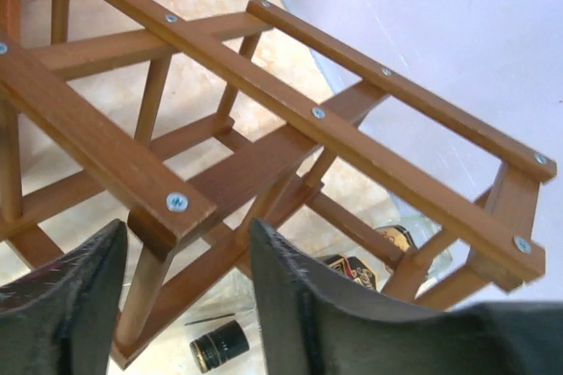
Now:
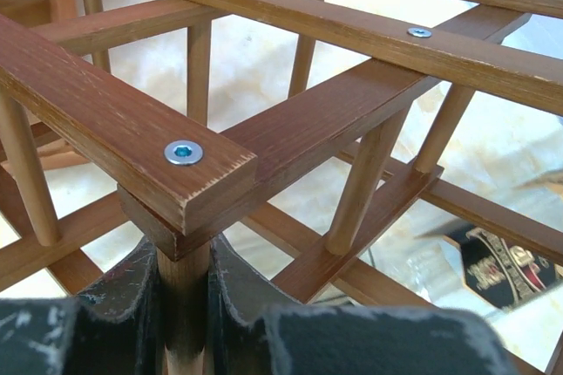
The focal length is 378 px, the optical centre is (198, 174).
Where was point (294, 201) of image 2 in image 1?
hidden
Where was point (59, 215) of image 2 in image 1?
out of view
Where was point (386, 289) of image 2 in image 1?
hidden
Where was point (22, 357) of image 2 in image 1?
on the gripper
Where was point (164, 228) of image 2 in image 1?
on the gripper
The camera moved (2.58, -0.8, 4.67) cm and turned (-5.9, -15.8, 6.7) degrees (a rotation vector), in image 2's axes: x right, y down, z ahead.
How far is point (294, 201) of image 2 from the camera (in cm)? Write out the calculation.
Same point in image 1: hidden, so can't triangulate
Depth by eye ≈ 33.2 cm
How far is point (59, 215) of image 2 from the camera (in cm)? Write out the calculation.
Same point in image 1: out of view, so can't triangulate
Depth by eye ≈ 34.3 cm
